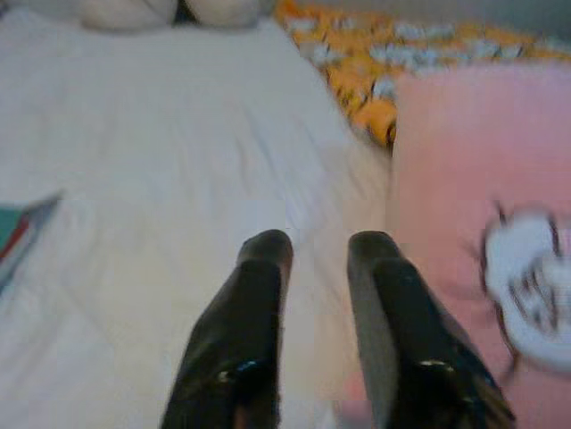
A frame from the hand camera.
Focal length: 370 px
Give me the direct distance from the spot at pixel (169, 263) to the pillow at (482, 224). In inches, please.
Approximately 10.1 inches
Camera-to-pillow at (482, 224) range in inches?
Approximately 9.4 inches
Compute the norm of the vector from the spot at pixel (471, 54) to the spot at pixel (280, 17). In inches, please.
Approximately 23.4 inches
How much extra distance from the camera does the spot at pixel (346, 54) have compared with the spot at pixel (20, 214) in inches?
Approximately 20.8 inches
Work out which of the spot at pixel (169, 263) and the spot at pixel (280, 17) is closer to the camera.
The spot at pixel (169, 263)
Is the distance from the camera to the spot at pixel (471, 54) greater than the distance to the spot at pixel (188, 150)?
Yep
Estimate the camera's range to the spot at pixel (461, 46). In inches, please.
Approximately 38.7 inches
